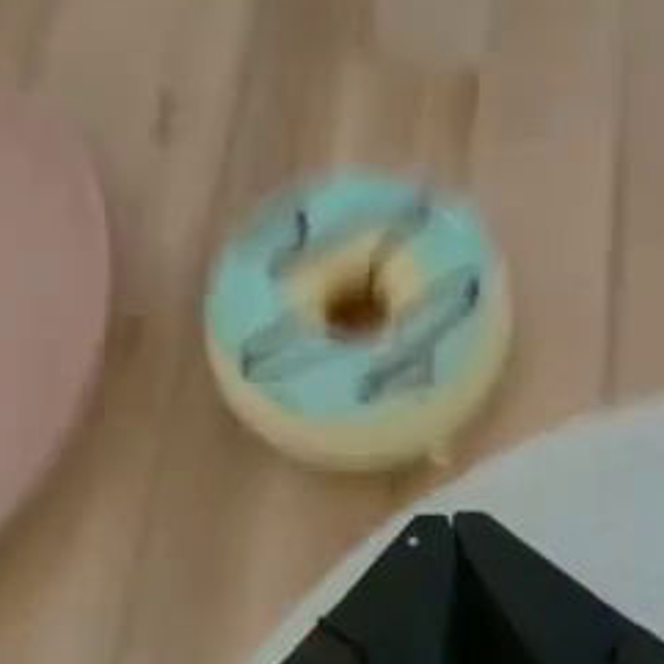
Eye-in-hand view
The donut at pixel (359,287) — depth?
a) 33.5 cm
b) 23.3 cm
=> b
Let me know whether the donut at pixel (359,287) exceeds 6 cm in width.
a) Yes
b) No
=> a
